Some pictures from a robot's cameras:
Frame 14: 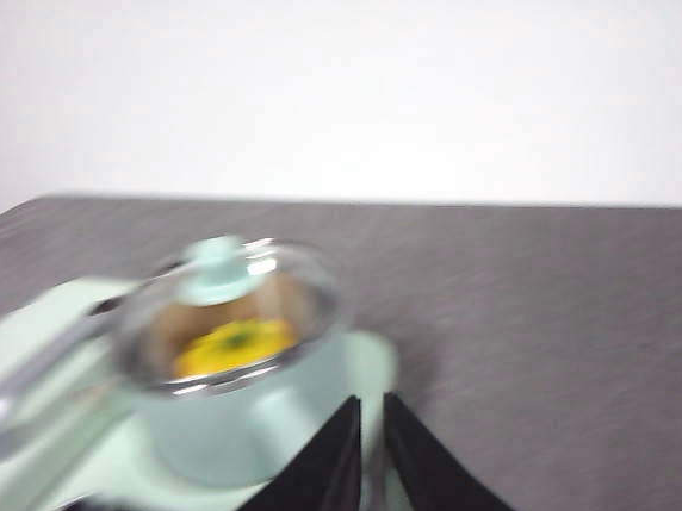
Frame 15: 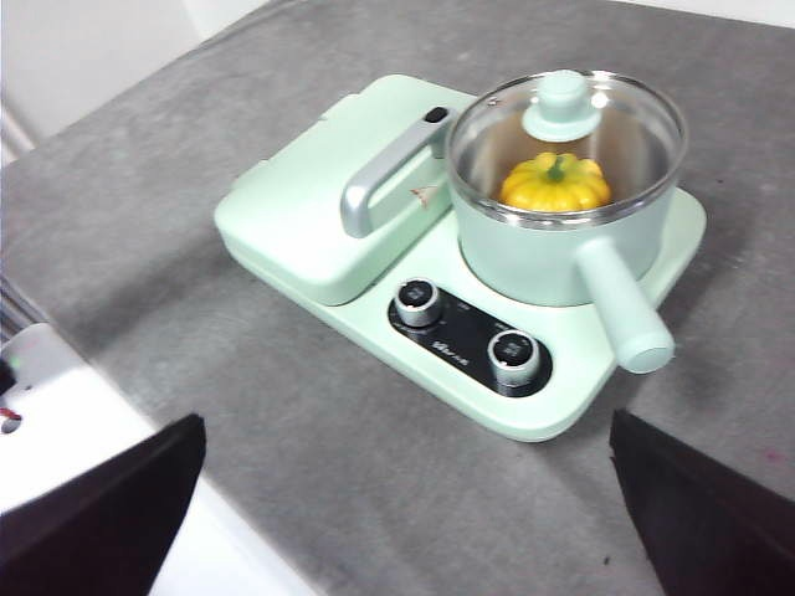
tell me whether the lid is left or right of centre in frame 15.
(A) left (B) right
(B) right
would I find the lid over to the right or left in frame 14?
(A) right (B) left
(B) left
